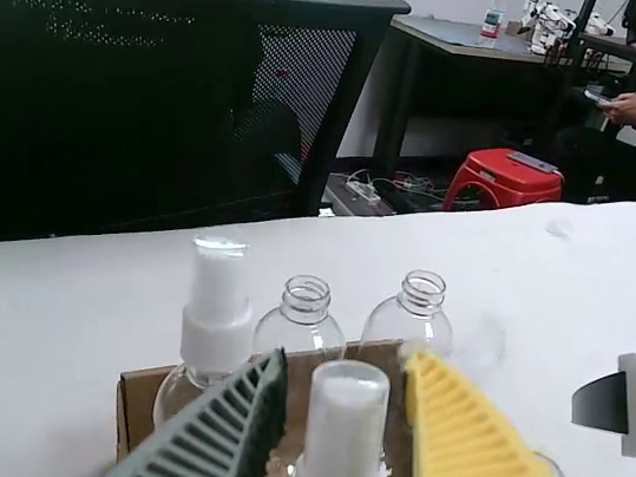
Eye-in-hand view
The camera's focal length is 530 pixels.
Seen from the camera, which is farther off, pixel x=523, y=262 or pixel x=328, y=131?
pixel x=328, y=131
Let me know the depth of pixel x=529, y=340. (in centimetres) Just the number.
48.0
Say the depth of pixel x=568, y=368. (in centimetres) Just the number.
45.6
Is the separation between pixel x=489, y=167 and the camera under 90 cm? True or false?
False
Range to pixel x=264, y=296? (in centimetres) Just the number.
49.5
